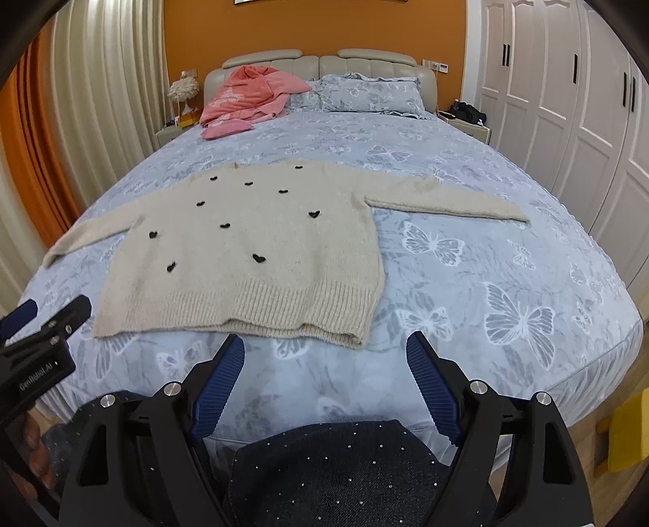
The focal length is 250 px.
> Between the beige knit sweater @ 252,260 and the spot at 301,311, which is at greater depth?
My answer is the beige knit sweater @ 252,260.
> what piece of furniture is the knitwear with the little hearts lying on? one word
Bed
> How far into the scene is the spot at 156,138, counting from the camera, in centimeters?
It's about 153.8 centimeters away.
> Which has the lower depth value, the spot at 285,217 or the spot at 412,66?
Should be the spot at 285,217.
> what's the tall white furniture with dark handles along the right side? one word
Wardrobe
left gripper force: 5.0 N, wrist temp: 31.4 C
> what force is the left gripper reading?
5.0 N
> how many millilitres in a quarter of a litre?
250 mL
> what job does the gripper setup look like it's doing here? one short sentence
It looks like it's about to fold a sweater laid out flat.
